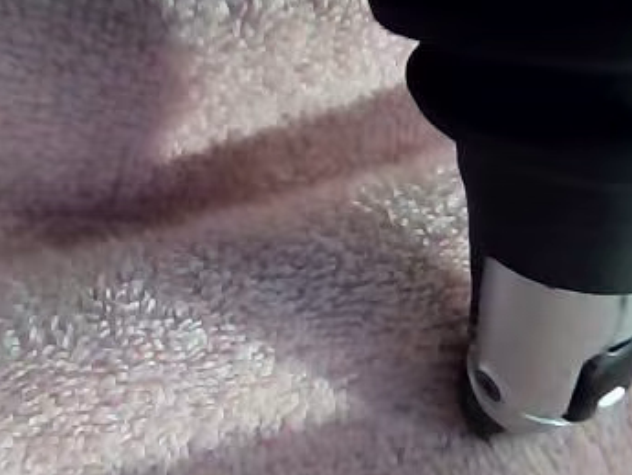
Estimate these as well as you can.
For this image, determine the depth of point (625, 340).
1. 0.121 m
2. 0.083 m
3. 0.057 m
2
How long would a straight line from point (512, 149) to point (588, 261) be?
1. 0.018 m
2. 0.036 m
1
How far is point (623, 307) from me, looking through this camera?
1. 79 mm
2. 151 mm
1
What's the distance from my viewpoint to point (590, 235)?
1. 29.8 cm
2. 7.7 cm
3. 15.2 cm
2
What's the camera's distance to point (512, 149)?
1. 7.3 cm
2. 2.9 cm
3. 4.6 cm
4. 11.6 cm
1
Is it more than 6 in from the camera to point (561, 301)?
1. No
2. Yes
1
